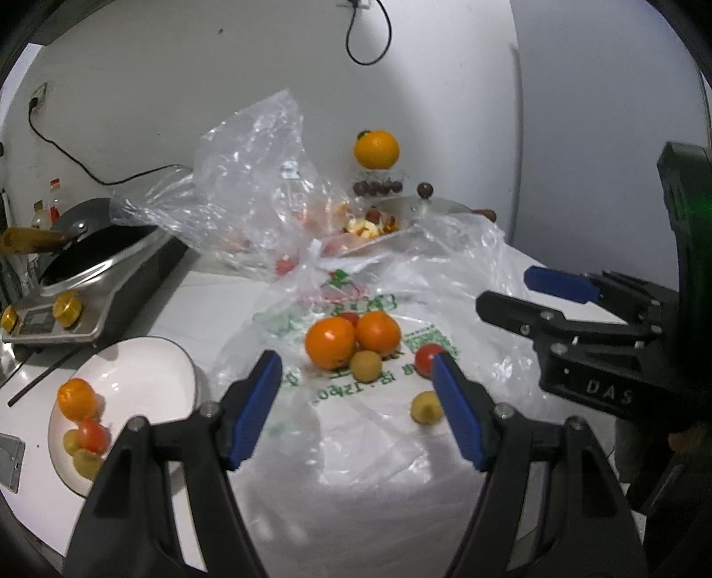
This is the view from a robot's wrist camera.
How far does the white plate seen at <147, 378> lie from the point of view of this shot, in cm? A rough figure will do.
~19 centimeters
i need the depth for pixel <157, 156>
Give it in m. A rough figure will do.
~0.48 meters
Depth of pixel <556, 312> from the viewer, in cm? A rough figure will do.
~10 centimeters
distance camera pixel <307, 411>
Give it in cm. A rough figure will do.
~18 centimeters
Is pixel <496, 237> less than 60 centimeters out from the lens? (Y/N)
Y
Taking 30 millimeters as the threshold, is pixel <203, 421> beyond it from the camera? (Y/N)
Y
